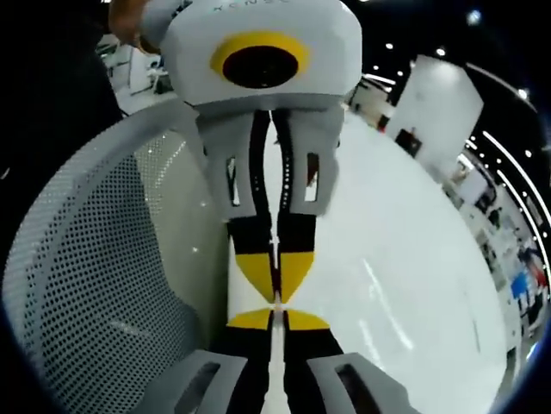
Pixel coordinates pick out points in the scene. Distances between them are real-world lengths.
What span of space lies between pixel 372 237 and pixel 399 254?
7.2cm

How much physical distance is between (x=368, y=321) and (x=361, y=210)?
21.7 cm

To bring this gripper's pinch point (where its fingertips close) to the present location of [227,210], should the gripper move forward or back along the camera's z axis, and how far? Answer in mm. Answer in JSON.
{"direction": "back", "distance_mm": 21}

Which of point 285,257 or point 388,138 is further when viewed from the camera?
point 388,138

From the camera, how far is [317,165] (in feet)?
0.31

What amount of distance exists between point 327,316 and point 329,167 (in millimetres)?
169

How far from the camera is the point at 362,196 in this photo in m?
0.38

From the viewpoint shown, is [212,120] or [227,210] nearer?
[212,120]

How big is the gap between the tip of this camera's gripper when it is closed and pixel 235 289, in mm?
78

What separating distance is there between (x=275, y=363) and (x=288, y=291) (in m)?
0.09

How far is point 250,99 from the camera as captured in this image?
2.63 inches

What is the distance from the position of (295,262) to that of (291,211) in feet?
0.11

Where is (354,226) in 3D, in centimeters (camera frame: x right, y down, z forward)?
(13.6, 1.5, 29.9)

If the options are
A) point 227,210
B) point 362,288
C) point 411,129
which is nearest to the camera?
point 227,210

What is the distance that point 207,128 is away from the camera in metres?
0.09

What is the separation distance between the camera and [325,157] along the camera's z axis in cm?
9.1

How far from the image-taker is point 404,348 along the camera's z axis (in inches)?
6.22

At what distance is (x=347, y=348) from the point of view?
0.16 meters

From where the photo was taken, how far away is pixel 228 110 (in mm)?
79

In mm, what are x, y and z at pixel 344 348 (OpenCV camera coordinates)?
(77, 147, 157)

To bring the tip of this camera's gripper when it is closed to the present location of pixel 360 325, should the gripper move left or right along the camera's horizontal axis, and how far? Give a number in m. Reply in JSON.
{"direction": "right", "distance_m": 0.092}

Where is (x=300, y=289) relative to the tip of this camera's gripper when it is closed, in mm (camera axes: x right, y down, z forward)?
(16, 27, 71)

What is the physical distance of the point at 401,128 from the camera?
1.94m

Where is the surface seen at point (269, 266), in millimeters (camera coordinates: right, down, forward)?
(-5, 31, 114)

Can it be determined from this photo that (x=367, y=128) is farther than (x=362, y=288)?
Yes

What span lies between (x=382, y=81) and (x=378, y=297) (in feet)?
17.43

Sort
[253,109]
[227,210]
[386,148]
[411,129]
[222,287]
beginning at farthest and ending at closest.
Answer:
[411,129] → [386,148] → [222,287] → [227,210] → [253,109]
